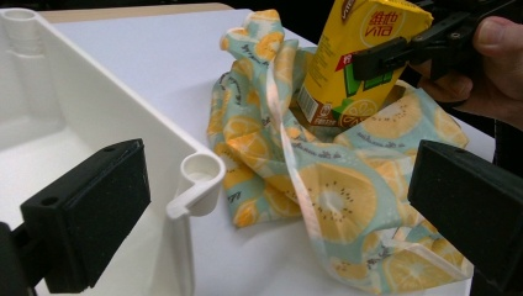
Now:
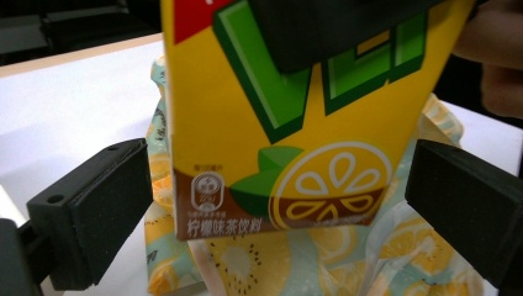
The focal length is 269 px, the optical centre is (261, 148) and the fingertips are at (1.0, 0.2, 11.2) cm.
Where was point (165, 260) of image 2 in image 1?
[250, 199]
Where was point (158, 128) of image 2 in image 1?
[236, 94]
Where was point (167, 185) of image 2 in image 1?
[244, 142]
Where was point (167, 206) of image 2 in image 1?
[245, 157]
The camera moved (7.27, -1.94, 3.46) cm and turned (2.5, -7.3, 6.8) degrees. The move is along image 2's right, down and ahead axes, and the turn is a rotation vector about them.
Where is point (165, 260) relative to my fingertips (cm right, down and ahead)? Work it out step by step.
In image 1: (250, 199)
Lens distortion: small
Corrected for the turn = (250, 199) rotated by (-2.5, 7.3, -6.8) degrees = (291, 210)
Shift in x = 291 - 165 = 126 px
Pixels from centre = 291 - 261 = 30 px
Depth = (focal length × move right - pixels from centre × move ahead) / shift = (269 × 7.27 - 30 × 3.46) / 126 = (1955.63 - 103.8) / 126 = 1851.83 / 126 = 14.7 cm
Right of the camera = (x - centre x) × depth / focal length = (165 - 261) × 14.7 / 269 = -5.2 cm
Down from the camera = (y - centre y) × depth / focal length = (260 - 148) × 14.7 / 269 = 6.1 cm
Offset = (right, down, depth) - fingertips = (-5.2, 6.1, 14.7) - (1.0, 0.2, 11.2) = (-6.2, 5.9, 3.5) cm
If I closed now, would that point be between the fingertips? no
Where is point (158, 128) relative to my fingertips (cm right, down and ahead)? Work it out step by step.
In image 1: (236, 94)
Lens distortion: small
Corrected for the turn = (236, 94) rotated by (-2.5, 7.3, -6.8) degrees = (265, 108)
Shift in x = 265 - 158 = 107 px
Pixels from centre = 265 - 261 = 4 px
Depth = (focal length × move right - pixels from centre × move ahead) / shift = (269 × 7.27 - 4 × 3.46) / 107 = (1955.63 - 13.84) / 107 = 1941.79 / 107 = 18.1 cm
Right of the camera = (x - centre x) × depth / focal length = (158 - 261) × 18.1 / 269 = -6.9 cm
Down from the camera = (y - centre y) × depth / focal length = (128 - 148) × 18.1 / 269 = -1.3 cm
Offset = (right, down, depth) - fingertips = (-6.9, -1.3, 18.1) - (1.0, 0.2, 11.2) = (-7.9, -1.5, 6.9) cm
If I closed now, would that point be between the fingertips? no
